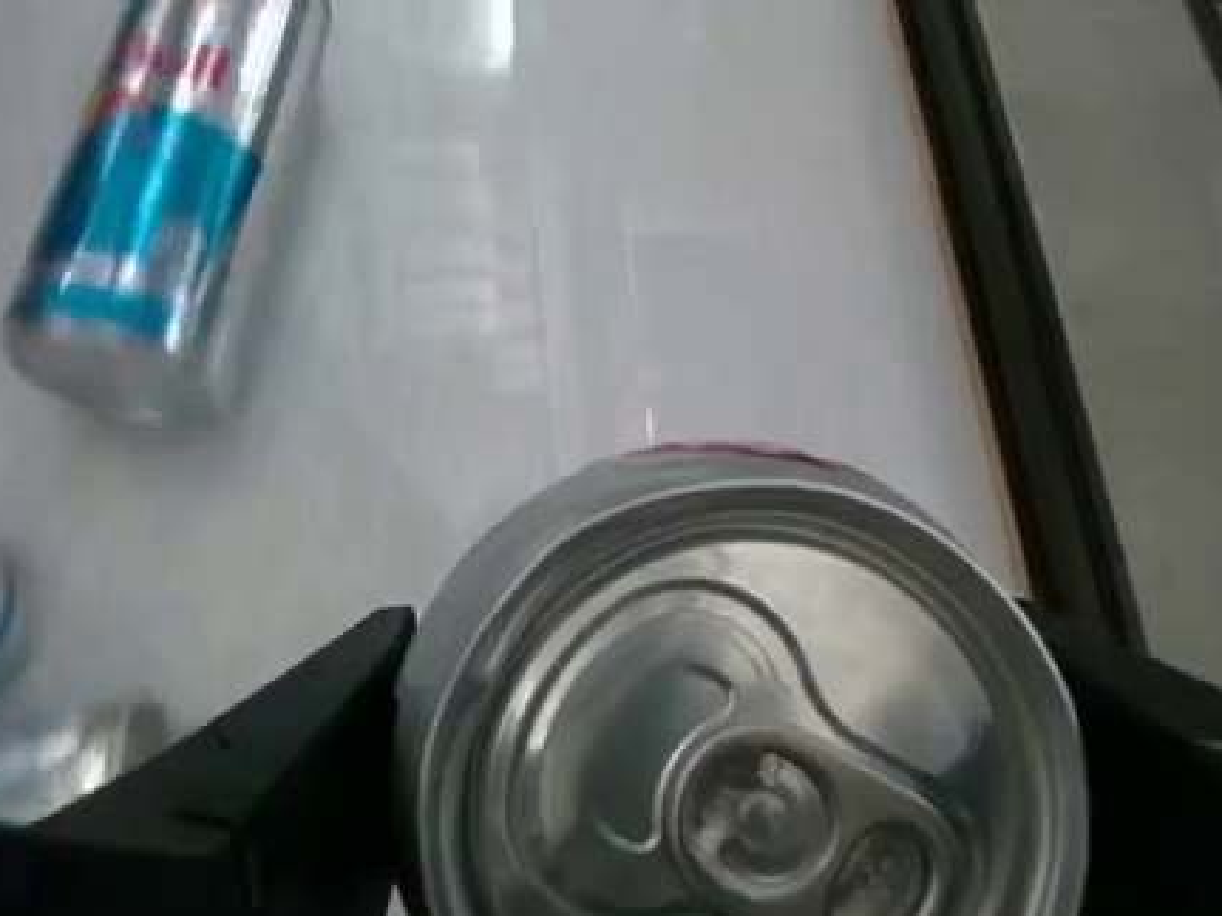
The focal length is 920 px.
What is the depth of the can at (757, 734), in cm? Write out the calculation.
Physical size ≈ 5.9 cm
Edge pixels: (398, 734), (1075, 734)
Apparent size = 1075 - 398 = 677 px
Distance = focal length * physical size / apparent size = 920 * 5.9 / 677 = 8.0 cm
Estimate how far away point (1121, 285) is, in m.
1.33
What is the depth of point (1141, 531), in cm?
118.7
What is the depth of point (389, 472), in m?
0.26
